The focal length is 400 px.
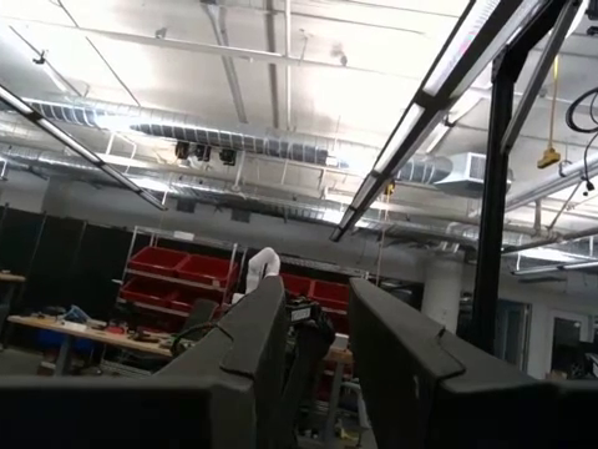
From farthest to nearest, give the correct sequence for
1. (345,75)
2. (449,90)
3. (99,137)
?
(99,137), (345,75), (449,90)

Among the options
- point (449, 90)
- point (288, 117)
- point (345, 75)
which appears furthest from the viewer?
point (288, 117)

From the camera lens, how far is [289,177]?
4692 millimetres

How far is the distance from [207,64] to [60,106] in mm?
1596

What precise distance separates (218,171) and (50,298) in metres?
2.211

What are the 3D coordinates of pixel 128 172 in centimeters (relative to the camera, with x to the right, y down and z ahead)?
(-204.6, -62.1, 474.6)

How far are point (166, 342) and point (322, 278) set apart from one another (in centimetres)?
218.1

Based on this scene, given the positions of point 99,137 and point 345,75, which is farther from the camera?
point 99,137

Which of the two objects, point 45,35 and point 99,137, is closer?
point 45,35

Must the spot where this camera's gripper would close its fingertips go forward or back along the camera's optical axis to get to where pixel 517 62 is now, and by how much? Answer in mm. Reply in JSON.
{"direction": "forward", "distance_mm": 806}

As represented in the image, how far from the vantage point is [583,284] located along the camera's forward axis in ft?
16.207

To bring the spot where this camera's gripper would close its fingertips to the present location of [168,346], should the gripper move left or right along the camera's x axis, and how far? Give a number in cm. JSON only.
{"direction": "left", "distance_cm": 98.3}

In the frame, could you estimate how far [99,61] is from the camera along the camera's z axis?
342.8 cm

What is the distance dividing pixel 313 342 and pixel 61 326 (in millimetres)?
2610

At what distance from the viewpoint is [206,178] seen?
15.624ft

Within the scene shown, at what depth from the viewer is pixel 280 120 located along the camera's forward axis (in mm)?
3829

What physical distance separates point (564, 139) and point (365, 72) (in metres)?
1.686

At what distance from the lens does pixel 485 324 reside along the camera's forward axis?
775 mm

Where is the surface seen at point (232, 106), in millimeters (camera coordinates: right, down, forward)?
(-630, -1102, 3758)

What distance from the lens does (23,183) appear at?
481.9cm

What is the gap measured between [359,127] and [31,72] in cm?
314.8

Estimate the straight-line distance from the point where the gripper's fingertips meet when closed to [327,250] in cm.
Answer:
490.4

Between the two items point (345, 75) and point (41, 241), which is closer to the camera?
point (345, 75)

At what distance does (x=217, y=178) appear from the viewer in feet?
15.537

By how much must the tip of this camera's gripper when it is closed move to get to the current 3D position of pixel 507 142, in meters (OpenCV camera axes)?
(0.424, -0.188, 0.737)

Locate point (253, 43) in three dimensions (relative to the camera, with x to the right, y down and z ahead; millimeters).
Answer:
(-338, -1333, 2953)

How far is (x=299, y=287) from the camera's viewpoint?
4633 millimetres
